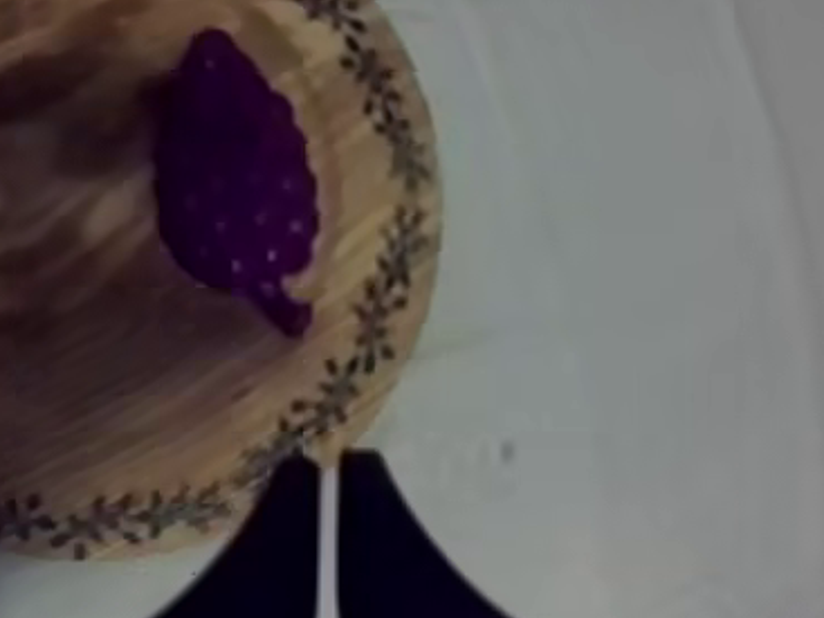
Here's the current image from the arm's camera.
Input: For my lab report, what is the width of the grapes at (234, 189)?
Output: ~2.5 inches
